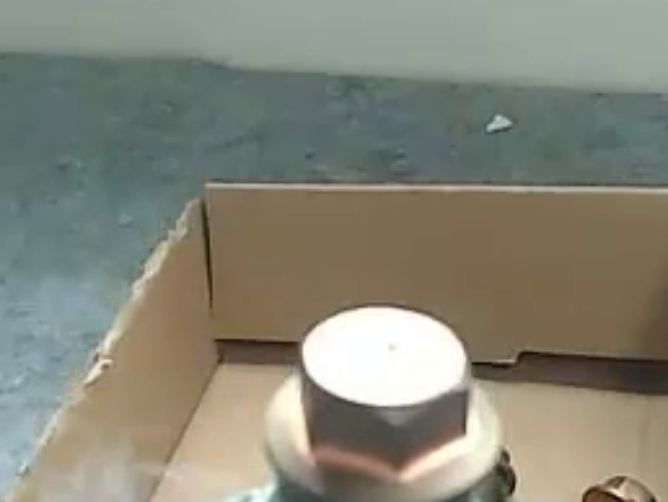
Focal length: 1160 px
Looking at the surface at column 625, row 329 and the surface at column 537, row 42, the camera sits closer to the surface at column 625, row 329.
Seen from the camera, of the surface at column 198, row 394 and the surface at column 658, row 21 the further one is the surface at column 658, row 21.
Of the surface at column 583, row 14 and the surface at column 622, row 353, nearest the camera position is the surface at column 622, row 353.
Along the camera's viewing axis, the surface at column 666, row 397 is 13.1 inches out.
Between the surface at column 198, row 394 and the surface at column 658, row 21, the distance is 9.4 inches.
